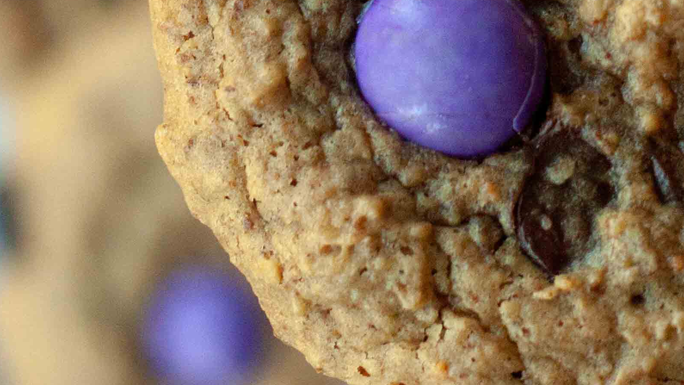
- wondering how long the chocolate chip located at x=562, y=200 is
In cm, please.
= 1.1
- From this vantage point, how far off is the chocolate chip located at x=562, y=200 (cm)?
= 20.2
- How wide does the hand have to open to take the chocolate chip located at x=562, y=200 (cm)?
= 0.6
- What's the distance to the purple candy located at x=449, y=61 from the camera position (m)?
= 0.195
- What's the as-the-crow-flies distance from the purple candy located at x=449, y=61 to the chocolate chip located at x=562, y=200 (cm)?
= 1.5
